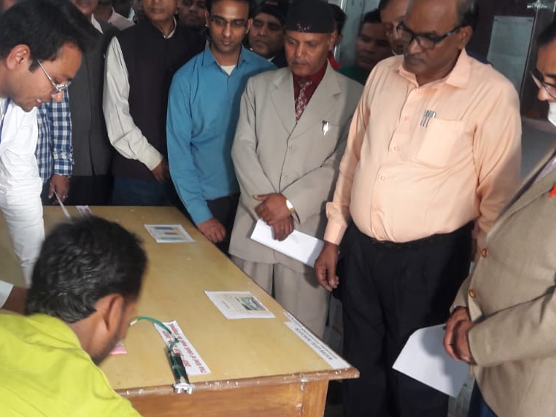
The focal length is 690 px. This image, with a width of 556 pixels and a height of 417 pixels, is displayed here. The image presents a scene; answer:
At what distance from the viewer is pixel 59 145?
2.94 m

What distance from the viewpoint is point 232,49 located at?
2750mm

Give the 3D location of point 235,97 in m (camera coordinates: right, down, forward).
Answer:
(-0.17, -0.45, 2.79)

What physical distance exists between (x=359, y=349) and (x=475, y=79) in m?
0.93

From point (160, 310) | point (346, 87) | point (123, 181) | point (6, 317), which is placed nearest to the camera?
point (6, 317)

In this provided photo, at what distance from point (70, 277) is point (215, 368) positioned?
550 millimetres

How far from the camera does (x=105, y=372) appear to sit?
1.50m

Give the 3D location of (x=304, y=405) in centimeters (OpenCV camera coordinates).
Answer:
(6, 47, 165)

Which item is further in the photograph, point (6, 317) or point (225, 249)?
point (225, 249)

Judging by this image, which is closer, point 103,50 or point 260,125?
point 260,125

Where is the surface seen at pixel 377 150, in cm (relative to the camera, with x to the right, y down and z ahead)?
(30, -18, 211)

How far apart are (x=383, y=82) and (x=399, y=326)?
0.76 meters

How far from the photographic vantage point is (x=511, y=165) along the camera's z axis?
2017mm

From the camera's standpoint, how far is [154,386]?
1.47 metres

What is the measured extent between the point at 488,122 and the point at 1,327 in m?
1.49

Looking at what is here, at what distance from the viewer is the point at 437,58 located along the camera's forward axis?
199cm

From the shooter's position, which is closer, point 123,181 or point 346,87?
point 346,87

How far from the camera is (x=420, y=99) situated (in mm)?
2059

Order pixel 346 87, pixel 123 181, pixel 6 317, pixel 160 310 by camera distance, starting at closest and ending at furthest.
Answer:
pixel 6 317 < pixel 160 310 < pixel 346 87 < pixel 123 181

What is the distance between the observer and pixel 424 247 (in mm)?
2069

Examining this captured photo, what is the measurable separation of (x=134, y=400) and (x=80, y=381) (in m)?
0.59

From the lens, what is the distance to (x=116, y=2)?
4689mm

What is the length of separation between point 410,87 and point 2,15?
1190mm
